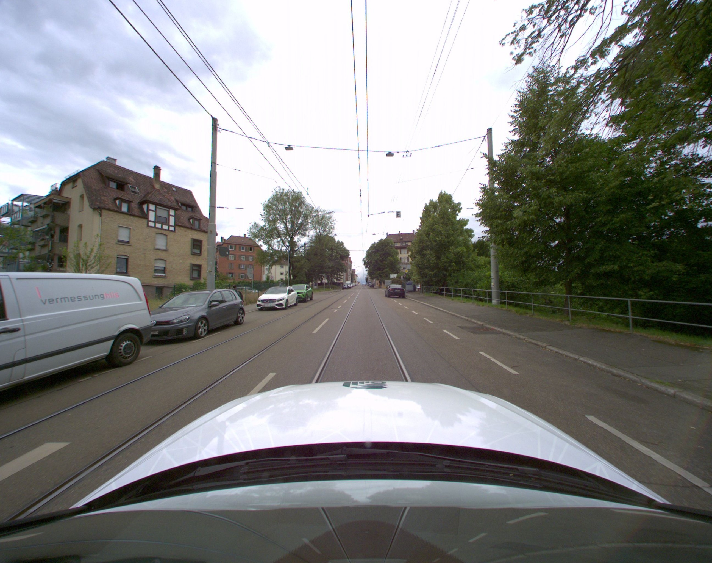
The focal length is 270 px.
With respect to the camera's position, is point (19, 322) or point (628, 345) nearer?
point (19, 322)

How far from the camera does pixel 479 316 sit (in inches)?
459

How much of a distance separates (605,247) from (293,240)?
46254 mm

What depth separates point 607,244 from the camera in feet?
27.5

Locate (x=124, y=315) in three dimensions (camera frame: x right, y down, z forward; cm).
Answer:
(-481, 71, 541)

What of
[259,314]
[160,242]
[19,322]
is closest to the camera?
[19,322]

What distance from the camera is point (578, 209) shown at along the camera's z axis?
9.56m

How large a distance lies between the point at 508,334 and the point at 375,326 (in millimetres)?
4070

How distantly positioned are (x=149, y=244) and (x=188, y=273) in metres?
5.14

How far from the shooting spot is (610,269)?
8.46 m

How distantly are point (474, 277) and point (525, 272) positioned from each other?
1146 cm

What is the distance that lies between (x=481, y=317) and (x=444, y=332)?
3882mm

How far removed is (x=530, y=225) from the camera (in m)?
8.83

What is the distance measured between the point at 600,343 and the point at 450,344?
3432 millimetres

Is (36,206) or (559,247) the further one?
(36,206)

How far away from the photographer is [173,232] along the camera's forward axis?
31.8 metres

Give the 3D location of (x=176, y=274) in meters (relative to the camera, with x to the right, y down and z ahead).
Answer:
(-22.15, -0.63, 31.90)

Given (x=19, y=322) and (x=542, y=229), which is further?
(x=542, y=229)

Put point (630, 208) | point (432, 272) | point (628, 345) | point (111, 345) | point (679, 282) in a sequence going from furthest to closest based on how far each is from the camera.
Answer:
point (432, 272), point (679, 282), point (630, 208), point (628, 345), point (111, 345)

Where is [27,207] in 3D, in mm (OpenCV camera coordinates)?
(-42817, -9103, 34179)

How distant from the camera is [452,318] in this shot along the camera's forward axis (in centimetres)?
1181

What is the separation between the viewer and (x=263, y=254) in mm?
48395

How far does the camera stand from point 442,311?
14.5m
